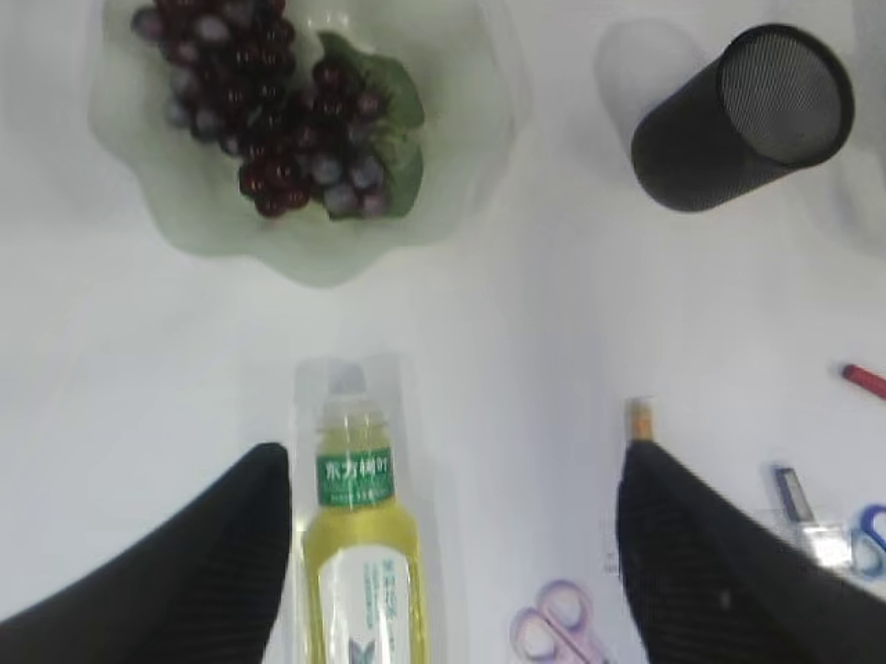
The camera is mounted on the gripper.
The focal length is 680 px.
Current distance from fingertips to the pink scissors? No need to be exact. 34 centimeters.
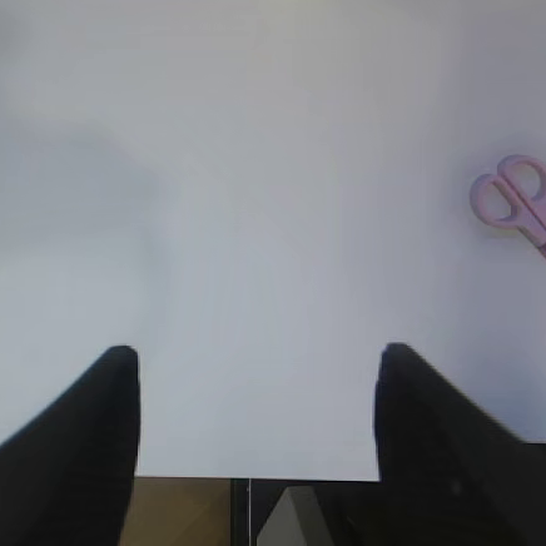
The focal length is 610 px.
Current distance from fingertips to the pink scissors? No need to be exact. 33 centimeters.
